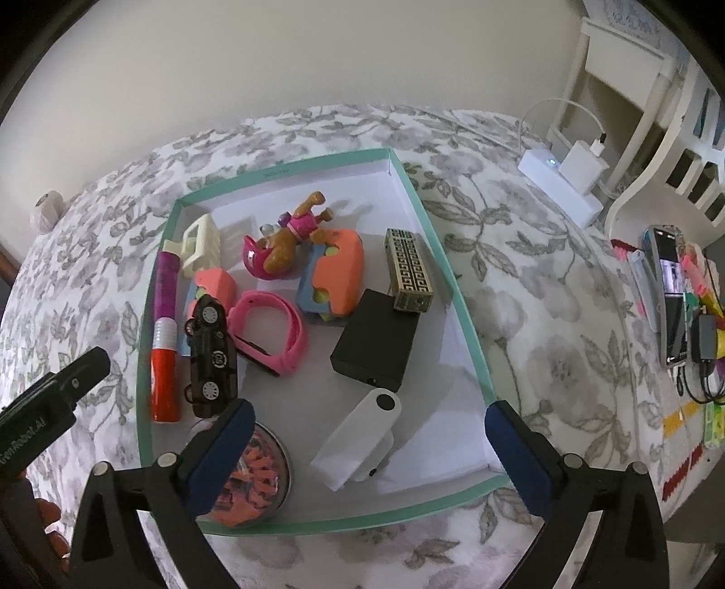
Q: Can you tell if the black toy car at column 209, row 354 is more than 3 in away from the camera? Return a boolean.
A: True
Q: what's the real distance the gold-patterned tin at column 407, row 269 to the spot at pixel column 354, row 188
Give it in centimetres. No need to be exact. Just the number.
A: 13
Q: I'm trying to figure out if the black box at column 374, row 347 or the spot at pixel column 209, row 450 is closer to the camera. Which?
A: spot at pixel column 209, row 450
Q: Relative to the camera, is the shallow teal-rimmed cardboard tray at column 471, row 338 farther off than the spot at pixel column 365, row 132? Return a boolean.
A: False
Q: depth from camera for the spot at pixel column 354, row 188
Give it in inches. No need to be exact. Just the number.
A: 10
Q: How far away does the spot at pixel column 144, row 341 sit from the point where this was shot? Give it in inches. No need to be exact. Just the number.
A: 6
